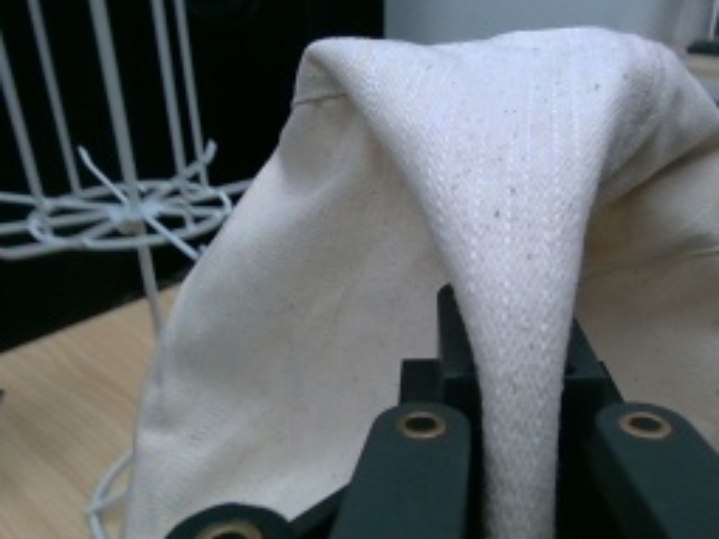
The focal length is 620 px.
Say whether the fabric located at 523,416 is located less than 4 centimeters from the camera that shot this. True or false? False
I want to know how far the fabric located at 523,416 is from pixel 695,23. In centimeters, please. ~190.5 centimeters
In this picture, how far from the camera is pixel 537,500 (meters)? ~0.074 meters
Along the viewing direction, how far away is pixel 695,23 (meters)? ~1.598 meters
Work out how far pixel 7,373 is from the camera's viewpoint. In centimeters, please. ~57.8 centimeters
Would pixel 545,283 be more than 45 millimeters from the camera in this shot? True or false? True
